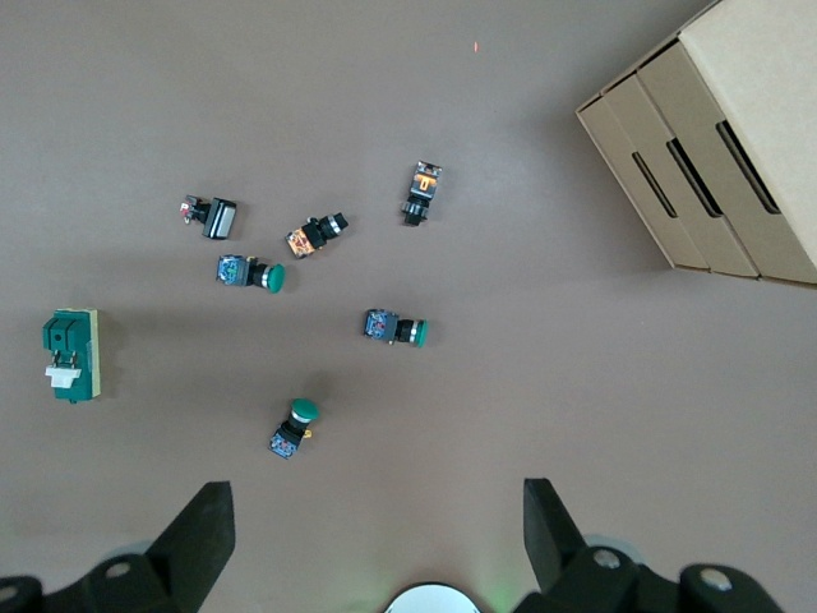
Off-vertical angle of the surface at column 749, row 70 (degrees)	89
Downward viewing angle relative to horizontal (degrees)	81
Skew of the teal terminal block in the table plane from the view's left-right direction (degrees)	87
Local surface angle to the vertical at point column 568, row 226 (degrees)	90
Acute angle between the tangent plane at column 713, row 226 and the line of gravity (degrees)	0
